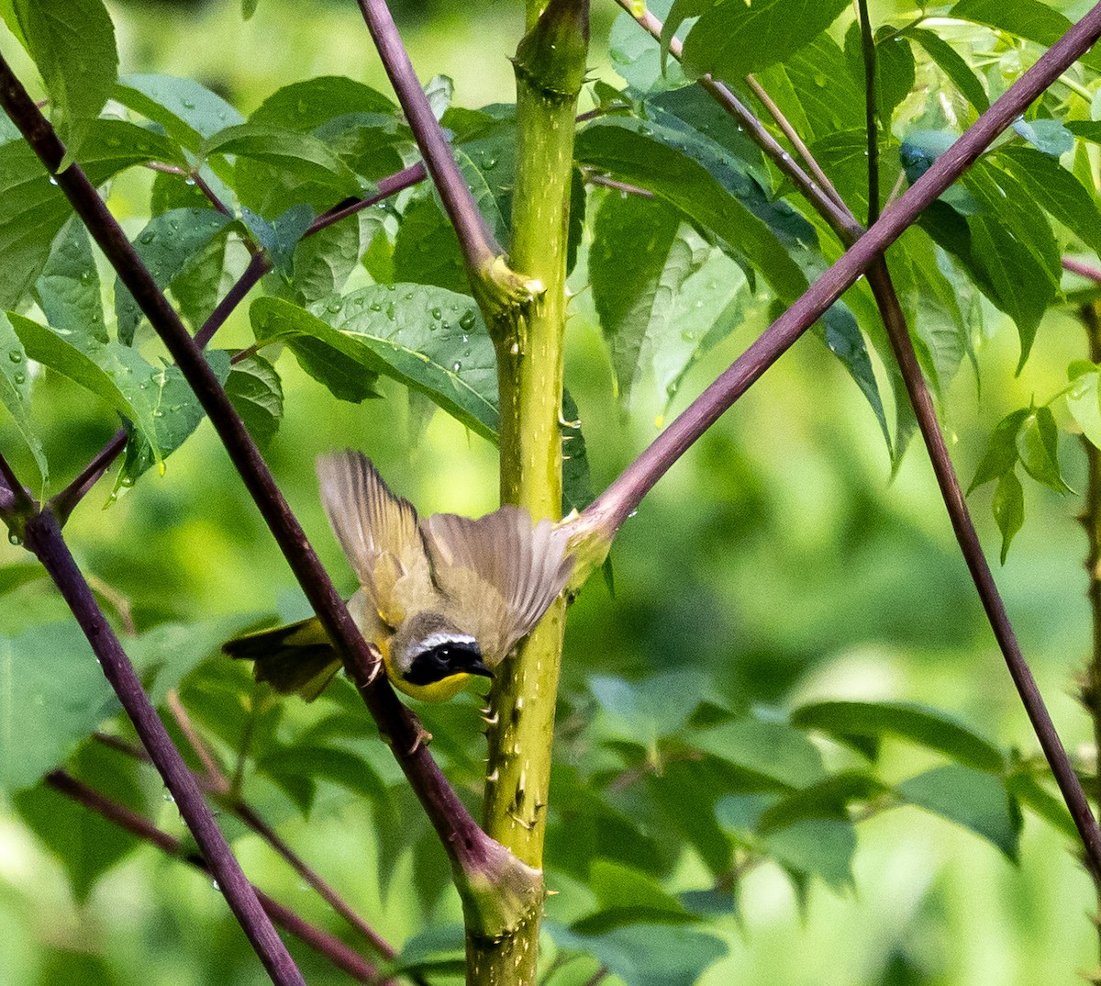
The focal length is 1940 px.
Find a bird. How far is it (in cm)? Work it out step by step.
Location: (417, 588)
Endpoints: (222, 644), (569, 555)
Apparent size = sqrt((569 - 222)^2 + (644 - 555)^2) = 358 px
True size: about 8.9 cm
Distance = focal length * true size / apparent size = 1940 * 8.9 / 358 = 48.2 cm
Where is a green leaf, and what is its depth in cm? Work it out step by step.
Location: (398, 343)
Endpoints: (258, 299), (495, 373)
Apparent size = sqrt((495 - 258)^2 + (373 - 299)^2) = 248 px
True size: about 5.8 cm
Distance = focal length * true size / apparent size = 1940 * 5.8 / 248 = 45.4 cm
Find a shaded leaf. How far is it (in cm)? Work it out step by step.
Location: (902, 728)
Endpoints: (798, 709), (1001, 753)
Apparent size = sqrt((1001 - 798)^2 + (753 - 709)^2) = 208 px
True size: about 6.8 cm
Distance = focal length * true size / apparent size = 1940 * 6.8 / 208 = 63.4 cm
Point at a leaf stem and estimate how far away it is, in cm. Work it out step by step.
Location: (270, 832)
Endpoints: (166, 698), (391, 984)
Apparent size = sqrt((391 - 166)^2 + (984 - 698)^2) = 364 px
True size: about 12.0 cm
Distance = focal length * true size / apparent size = 1940 * 12.0 / 364 = 64.0 cm
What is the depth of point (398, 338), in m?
0.456
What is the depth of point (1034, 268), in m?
0.492
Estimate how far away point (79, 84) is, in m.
0.394
